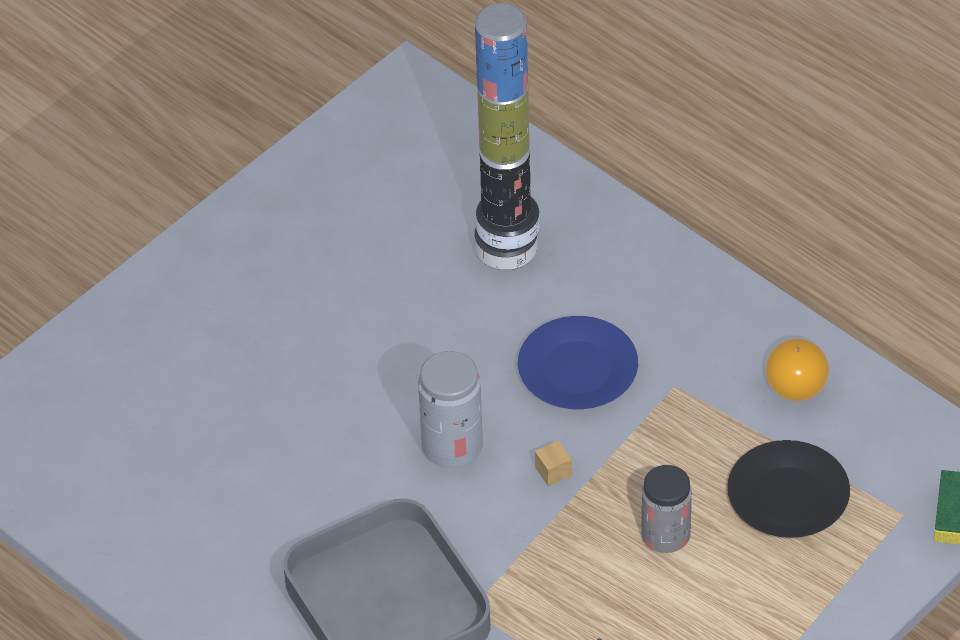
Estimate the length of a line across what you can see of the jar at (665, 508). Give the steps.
True size ≈ 6.0 cm
Opposite edges: (642, 508), (690, 509)
Size in pixels = √((690 - 642)² + (509 - 508)²) = 48 px
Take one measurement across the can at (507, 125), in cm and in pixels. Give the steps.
True size ≈ 6.4 cm
Opposite edges: (479, 126), (528, 125)
Size in pixels = √((528 - 479)² + (126 - 125)²) = 49 px
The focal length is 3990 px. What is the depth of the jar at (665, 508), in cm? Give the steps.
Depth = focal length × true size / size in pixels = 3990 × 6.0 / 48 = 498.8 cm
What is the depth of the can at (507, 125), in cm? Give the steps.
Depth = focal length × true size / size in pixels = 3990 × 6.4 / 49 = 521.1 cm
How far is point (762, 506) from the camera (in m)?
5.094
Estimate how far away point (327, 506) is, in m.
5.116
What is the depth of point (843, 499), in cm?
508.4
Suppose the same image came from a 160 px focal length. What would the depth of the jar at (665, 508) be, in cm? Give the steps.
Depth = focal length × true size / size in pixels = 160 × 6.0 / 48 = 20.0 cm
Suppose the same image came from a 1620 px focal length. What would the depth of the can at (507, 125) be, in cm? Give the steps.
Depth = focal length × true size / size in pixels = 1620 × 6.4 / 49 = 211.6 cm
